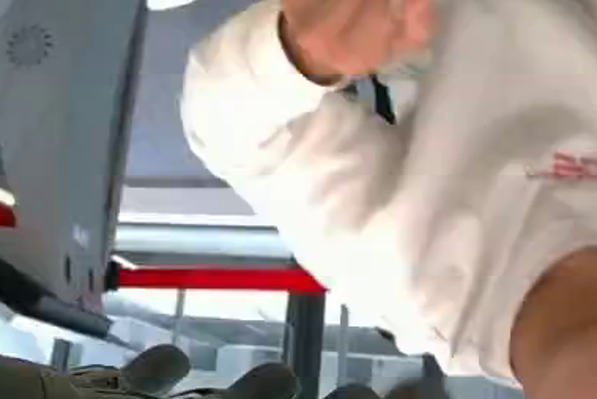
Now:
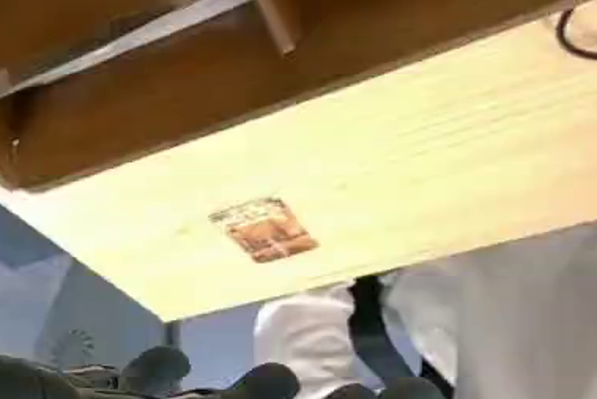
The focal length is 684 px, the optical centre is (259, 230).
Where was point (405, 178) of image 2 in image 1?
out of view
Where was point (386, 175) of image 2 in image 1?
out of view
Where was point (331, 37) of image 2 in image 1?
out of view
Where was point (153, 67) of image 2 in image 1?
out of view
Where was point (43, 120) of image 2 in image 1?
out of view
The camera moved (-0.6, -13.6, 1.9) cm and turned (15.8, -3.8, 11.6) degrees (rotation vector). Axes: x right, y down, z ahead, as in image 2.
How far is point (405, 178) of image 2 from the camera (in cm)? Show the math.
In image 1: out of view, so can't triangulate
Estimated depth ≈ 46.8 cm
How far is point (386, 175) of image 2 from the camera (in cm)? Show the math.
In image 1: out of view, so can't triangulate
Estimated depth ≈ 46.4 cm
